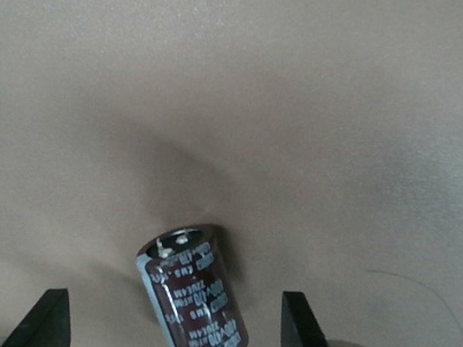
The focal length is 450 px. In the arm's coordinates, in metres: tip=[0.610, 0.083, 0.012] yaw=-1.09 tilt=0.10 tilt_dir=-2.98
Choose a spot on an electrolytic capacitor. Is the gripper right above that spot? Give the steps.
Electrolytic capacitor: at (193, 301)
Where the gripper would land: (174, 322)
Offset right in the picture: about 0.007 m
Offset up in the picture: about 0.013 m
Picture right, in the arm's axes = (cos(yaw), sin(yaw)) = (cos(-1.09), sin(-1.09)) = (0.462, -0.887)
Picture up, in the arm's axes = (-sin(yaw), cos(yaw)) = (0.887, 0.462)
Move = offset right * picture right + offset up * picture up = 0.007 * (0.462, -0.887) + 0.013 * (0.887, 0.462) = (0.015, 0.000) m
Goal = tip + move = (0.610, 0.083) + (0.015, 0.000) = (0.625, 0.083) m
Length of the move = sqrt(0.015^2 + 0.000^2) = 0.015 m
Lined up (within 0.02 m)? 0.015 < 0.02, so yes
